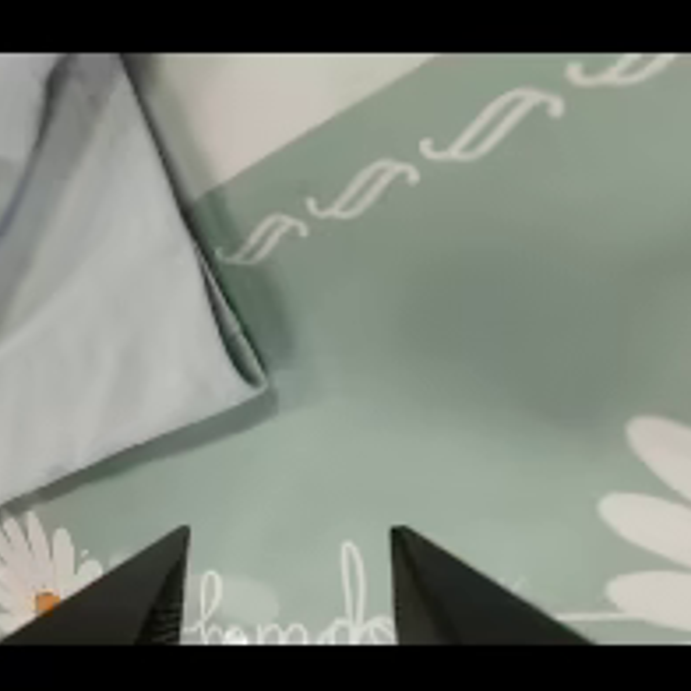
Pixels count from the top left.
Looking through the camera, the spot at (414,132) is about 0.19 meters away.
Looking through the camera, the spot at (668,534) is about 0.18 meters away.
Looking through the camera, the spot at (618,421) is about 0.18 meters away.
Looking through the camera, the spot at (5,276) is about 0.29 meters away.
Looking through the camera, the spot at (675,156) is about 0.16 meters away.
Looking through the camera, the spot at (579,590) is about 0.20 meters away.
